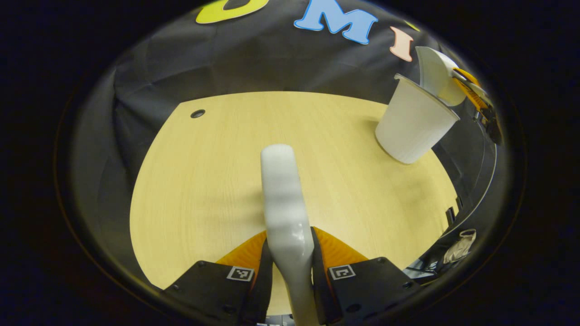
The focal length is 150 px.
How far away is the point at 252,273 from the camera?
6.0 centimetres

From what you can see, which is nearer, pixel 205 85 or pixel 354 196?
pixel 354 196

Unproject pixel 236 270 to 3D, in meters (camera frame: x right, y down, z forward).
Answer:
(-0.032, 0.071, 0.061)

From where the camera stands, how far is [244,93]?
550 mm

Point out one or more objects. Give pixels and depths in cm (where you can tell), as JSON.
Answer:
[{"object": "tipped dustpan", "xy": [435, 75]}, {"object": "white broom handle", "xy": [282, 189], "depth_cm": 12.4}, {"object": "white garbage bin", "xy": [414, 124]}, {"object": "wooden desktop", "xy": [204, 189], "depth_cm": 26.3}, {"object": "black cloth wall", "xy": [271, 59], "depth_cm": 43.1}]

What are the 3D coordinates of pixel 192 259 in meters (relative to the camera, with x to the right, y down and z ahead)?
(-0.180, 0.198, 0.168)

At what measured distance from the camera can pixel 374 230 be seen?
23.5 centimetres

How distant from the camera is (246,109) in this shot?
18.02 inches

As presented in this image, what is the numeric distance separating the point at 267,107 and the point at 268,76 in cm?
20.0

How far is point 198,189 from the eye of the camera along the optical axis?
26.2 cm

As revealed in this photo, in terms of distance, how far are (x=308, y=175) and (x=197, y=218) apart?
25.4cm

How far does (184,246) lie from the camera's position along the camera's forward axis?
180mm

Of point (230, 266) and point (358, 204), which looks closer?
point (230, 266)

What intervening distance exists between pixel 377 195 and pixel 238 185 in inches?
12.33

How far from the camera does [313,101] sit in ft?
1.75

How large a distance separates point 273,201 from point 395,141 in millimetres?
404

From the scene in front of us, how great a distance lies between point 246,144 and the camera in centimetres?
35.1
